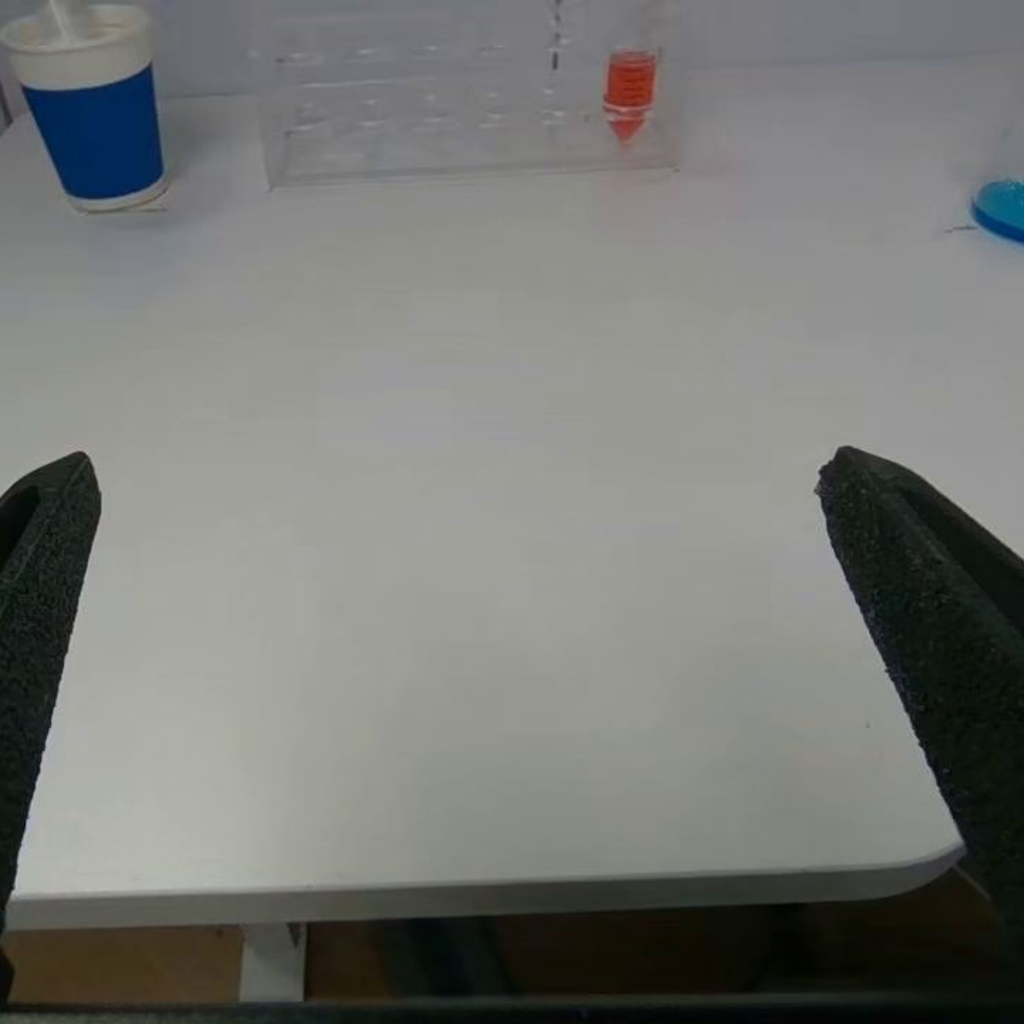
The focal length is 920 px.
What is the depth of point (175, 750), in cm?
25.2
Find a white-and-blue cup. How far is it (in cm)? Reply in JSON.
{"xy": [81, 47], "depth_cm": 46.1}
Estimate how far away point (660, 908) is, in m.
0.226
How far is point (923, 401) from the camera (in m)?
0.351
